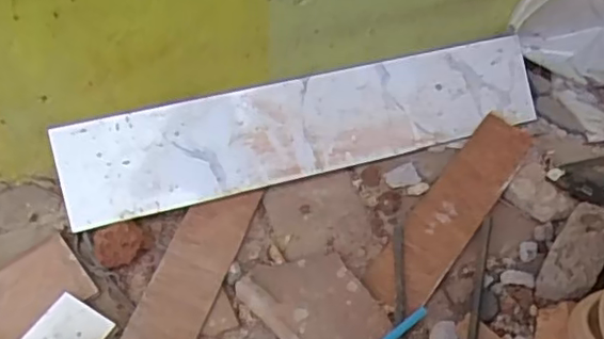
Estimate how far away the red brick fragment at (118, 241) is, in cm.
59.1
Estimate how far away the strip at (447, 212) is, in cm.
62.8
